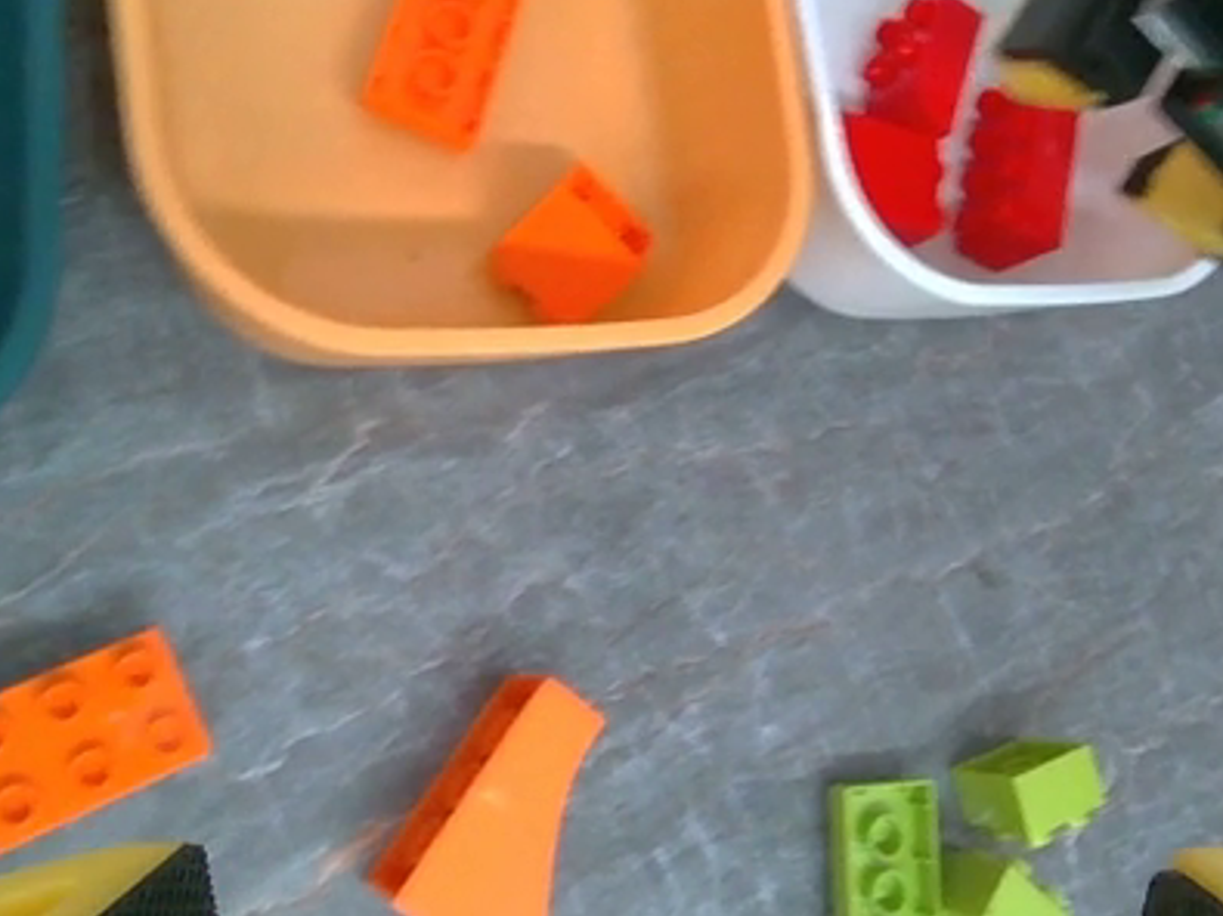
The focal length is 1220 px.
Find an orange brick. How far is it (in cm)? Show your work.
Position in the image: (571, 258)
Edge pixels: (531, 298), (623, 206)
Size in pixels = sqrt((623 - 531)^2 + (298 - 206)^2) = 130 px
True size ≈ 3.5 cm
Depth = focal length * true size / size in pixels = 1220 * 3.5 / 130 = 32.8 cm
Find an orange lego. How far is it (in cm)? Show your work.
Position in the image: (41, 753)
Edge pixels: (45, 674), (101, 801)
Size in pixels = sqrt((101 - 45)^2 + (801 - 674)^2) = 139 px
True size ≈ 3.0 cm
Depth = focal length * true size / size in pixels = 1220 * 3.0 / 139 = 26.3 cm
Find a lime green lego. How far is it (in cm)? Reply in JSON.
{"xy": [880, 824], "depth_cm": 36.0}
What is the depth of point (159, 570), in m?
0.294
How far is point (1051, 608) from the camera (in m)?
0.414
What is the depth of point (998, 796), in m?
0.366
